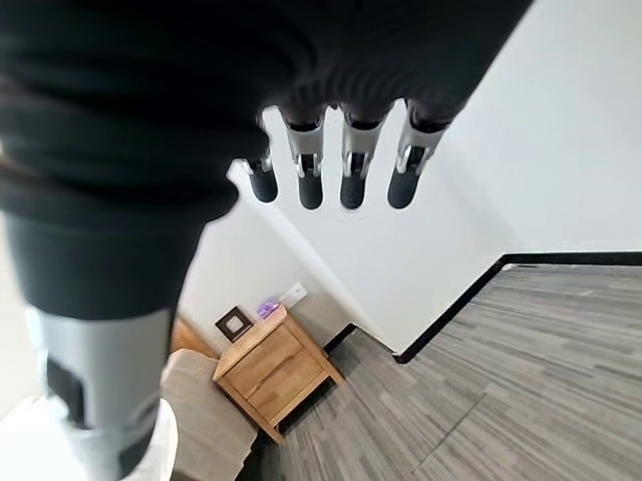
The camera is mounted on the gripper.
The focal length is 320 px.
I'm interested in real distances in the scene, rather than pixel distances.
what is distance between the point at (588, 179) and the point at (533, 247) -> 346 millimeters
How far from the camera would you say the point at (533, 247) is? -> 1068 millimeters
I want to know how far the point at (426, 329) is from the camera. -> 1134 millimeters
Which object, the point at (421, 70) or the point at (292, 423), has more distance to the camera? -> the point at (292, 423)
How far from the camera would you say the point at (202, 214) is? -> 59 millimeters
